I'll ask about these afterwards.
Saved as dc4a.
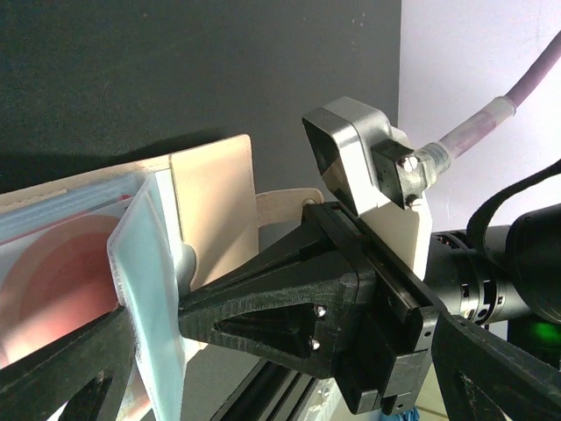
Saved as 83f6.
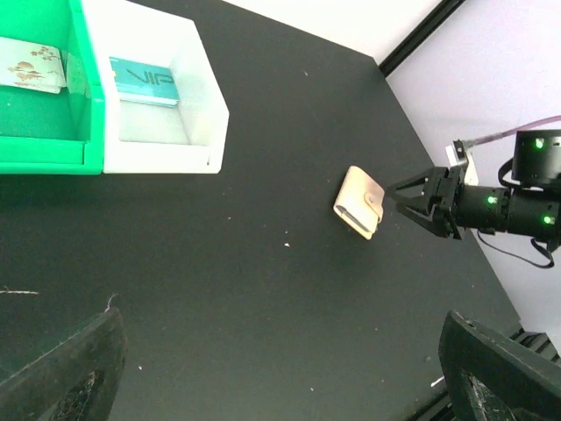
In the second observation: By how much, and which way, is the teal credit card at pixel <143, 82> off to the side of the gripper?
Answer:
left 16.9 cm
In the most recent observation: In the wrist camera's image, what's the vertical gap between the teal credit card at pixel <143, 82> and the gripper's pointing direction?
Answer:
up 3.7 cm
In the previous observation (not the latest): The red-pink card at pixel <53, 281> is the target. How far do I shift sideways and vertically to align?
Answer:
left 7.2 cm and up 0.6 cm
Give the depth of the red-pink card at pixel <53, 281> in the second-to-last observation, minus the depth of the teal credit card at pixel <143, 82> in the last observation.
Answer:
-29.8 cm
